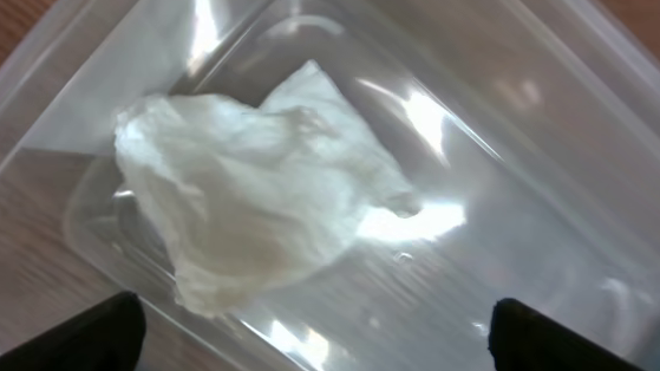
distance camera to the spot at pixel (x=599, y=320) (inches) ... 9.3
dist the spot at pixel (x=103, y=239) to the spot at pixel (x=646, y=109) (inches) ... 12.8
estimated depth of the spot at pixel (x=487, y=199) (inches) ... 8.7
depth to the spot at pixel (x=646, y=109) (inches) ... 9.5
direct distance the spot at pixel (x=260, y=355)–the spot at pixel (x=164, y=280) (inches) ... 2.6
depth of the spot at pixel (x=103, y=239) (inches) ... 7.5
